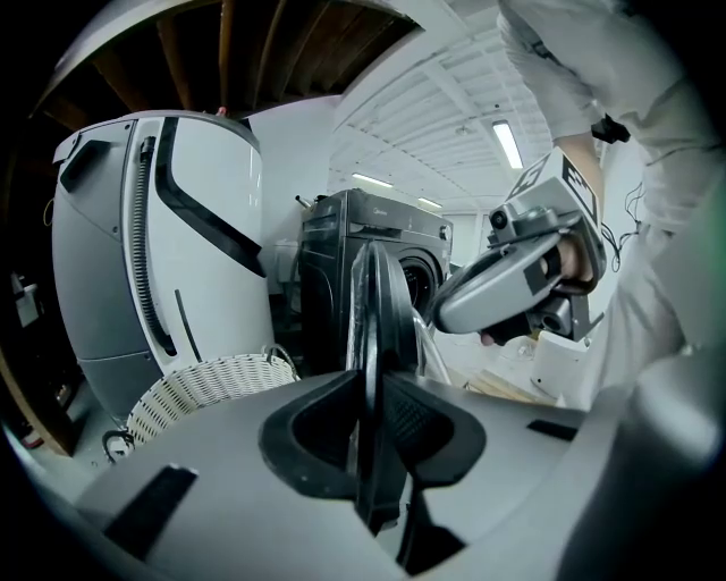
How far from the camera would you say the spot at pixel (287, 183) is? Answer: 147.1 cm, roughly.
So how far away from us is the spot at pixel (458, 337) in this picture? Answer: Roughly 203.0 cm.
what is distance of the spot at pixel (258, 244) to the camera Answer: 45.1 cm or so.
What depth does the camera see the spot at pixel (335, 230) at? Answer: Looks like 49.5 cm.
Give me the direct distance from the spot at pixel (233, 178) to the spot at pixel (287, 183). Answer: I get 145.0 cm.
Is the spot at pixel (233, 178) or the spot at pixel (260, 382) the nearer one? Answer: The spot at pixel (233, 178).
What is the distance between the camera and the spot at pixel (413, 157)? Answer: Estimated at 286.8 cm.
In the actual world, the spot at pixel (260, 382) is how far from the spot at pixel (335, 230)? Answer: About 49.3 cm, straight-line.
